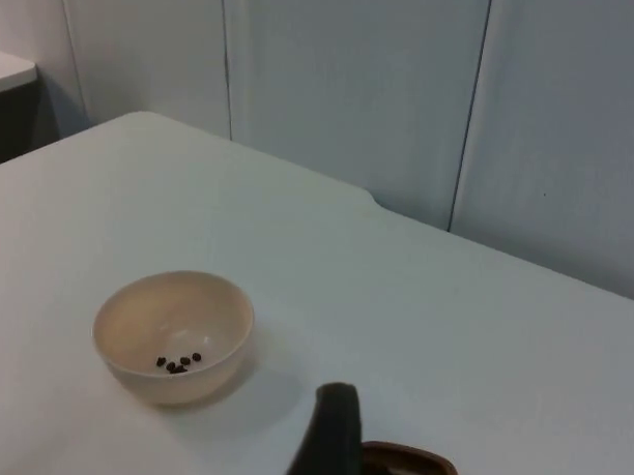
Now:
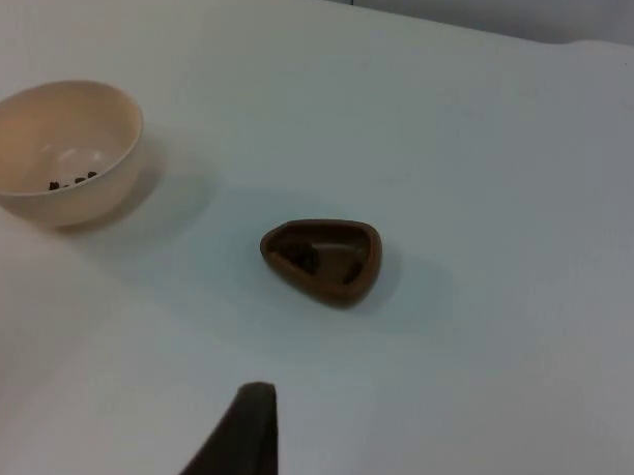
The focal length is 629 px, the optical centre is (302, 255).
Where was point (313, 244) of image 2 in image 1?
[390, 469]
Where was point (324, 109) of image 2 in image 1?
[415, 329]
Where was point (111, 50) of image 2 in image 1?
[232, 241]
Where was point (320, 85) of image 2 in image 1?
[413, 305]
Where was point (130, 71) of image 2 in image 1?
[245, 264]
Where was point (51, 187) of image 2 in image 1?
[159, 363]
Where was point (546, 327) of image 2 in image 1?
out of view
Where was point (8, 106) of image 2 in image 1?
[142, 286]
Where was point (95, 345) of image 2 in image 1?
out of view
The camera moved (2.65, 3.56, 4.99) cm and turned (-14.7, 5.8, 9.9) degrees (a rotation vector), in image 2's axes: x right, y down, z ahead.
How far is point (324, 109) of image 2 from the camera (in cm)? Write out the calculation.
In image 1: (415, 329)
Lens distortion: small
Without the rotation = (415, 329) rotated by (14.7, -5.8, -9.9) degrees = (348, 152)
Disparity in y = 152 - 109 = 43 px
Pixels from centre = 152 - 255 = -103 px
Depth = (focal length × move down - pixels from centre × move ahead) / disparity = (629 × 3.56 - (-103) × 4.99) / 43 = (2239.24 - (-513.97)) / 43 = 2753.21 / 43 = 64.0 cm
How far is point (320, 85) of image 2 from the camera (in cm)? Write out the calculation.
In image 1: (413, 305)
Lens distortion: small
Without the rotation = (413, 305) rotated by (14.7, -5.8, -9.9) degrees = (342, 129)
Disparity in y = 129 - 85 = 44 px
Pixels from centre = 129 - 255 = -126 px
Depth = (focal length × move down - pixels from centre × move ahead) / disparity = (629 × 3.56 - (-126) × 4.99) / 44 = (2239.24 - (-628.74)) / 44 = 2867.98 / 44 = 65.2 cm
